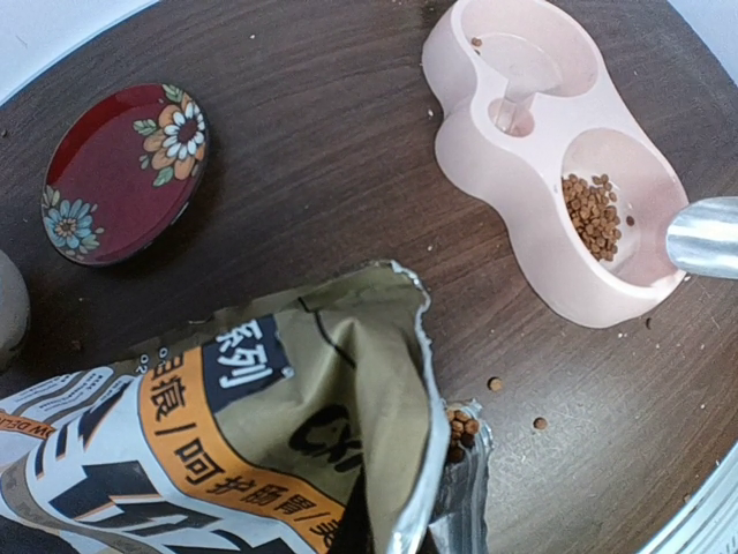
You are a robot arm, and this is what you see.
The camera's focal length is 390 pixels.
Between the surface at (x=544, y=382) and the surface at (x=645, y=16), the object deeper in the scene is the surface at (x=645, y=16).
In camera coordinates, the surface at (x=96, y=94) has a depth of 10.7 in.
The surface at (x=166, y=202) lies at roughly 9.7 in from the camera.
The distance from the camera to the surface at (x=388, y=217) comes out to 10.4 in.
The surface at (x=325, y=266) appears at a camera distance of 10.0 in.
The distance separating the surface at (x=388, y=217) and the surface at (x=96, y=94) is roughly 12.2 in.
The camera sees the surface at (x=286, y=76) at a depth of 11.1 in.
